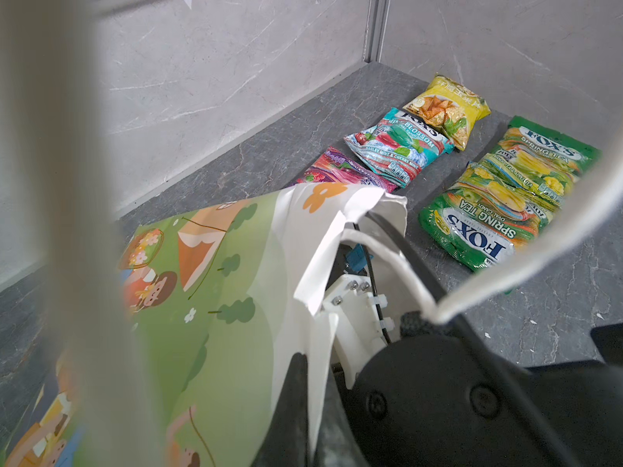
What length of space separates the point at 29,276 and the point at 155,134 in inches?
9.71

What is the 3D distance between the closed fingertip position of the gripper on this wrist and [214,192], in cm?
38.0

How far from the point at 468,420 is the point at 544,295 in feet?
1.189

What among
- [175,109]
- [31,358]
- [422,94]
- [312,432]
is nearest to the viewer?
[312,432]

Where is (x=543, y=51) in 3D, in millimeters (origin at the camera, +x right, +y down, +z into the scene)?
(430, -315, 473)

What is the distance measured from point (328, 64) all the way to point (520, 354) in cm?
60.7

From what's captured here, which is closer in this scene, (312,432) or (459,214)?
(312,432)

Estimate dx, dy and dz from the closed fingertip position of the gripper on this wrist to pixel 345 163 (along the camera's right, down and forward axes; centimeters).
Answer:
(5.7, -15.5, 32.9)

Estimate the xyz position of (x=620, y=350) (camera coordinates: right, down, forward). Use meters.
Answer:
(0.115, 0.040, 0.099)

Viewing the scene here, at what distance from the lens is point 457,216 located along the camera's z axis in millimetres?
363

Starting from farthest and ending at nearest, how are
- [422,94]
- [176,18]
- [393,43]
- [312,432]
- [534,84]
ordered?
[393,43]
[534,84]
[422,94]
[176,18]
[312,432]

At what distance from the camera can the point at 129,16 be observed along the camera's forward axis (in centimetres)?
30.7

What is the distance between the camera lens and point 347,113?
529 millimetres

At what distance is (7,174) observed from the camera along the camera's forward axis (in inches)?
12.14

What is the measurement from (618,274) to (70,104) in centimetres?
71.5

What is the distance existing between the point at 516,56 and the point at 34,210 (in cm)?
83.8

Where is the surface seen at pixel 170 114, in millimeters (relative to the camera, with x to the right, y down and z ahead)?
(-221, -175, 403)

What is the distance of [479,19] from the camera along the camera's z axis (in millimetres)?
505

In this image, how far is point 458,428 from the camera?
0.210 feet

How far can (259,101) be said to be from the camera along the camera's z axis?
50.9cm

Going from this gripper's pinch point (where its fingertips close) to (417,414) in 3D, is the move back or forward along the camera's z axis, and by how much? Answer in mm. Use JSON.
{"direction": "back", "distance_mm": 26}

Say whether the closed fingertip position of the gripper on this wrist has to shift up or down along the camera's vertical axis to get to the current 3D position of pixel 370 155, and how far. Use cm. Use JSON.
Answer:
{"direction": "up", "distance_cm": 16.8}

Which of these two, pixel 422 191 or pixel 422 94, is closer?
pixel 422 191

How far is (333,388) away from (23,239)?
1.598 ft

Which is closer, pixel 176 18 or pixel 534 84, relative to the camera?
pixel 176 18

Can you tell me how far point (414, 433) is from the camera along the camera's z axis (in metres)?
0.070

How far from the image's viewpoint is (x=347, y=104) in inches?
21.53
